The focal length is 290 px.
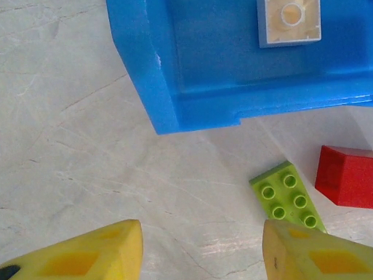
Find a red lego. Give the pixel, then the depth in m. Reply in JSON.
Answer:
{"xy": [361, 178], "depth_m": 0.165}

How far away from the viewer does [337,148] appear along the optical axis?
0.609ft

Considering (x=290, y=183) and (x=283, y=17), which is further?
(x=290, y=183)

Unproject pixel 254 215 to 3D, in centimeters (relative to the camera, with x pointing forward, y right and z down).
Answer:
(20.3, 4.8, 5.4)

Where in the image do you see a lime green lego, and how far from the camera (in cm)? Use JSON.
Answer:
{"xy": [288, 193], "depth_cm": 18.9}

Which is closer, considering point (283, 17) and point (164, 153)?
point (283, 17)

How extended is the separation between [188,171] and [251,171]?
4.4 centimetres

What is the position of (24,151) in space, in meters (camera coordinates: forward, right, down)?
(0.197, -0.109, 0.007)

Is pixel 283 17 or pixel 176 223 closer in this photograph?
pixel 283 17

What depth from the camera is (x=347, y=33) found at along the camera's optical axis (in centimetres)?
17.6

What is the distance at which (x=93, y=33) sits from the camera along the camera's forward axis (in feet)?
0.602

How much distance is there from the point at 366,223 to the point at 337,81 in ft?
0.419

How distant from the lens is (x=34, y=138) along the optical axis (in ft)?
0.642

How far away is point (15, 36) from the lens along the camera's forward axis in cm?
18.4

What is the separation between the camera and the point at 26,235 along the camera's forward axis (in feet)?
0.681

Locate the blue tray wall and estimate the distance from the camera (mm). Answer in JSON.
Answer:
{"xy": [139, 62], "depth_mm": 86}

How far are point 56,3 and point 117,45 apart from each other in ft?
0.435

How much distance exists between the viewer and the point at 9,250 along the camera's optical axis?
0.210 m

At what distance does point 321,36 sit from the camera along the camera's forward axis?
17.8 centimetres

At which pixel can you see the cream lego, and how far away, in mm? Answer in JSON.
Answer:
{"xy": [289, 15], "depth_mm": 156}

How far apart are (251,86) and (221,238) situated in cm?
10.9
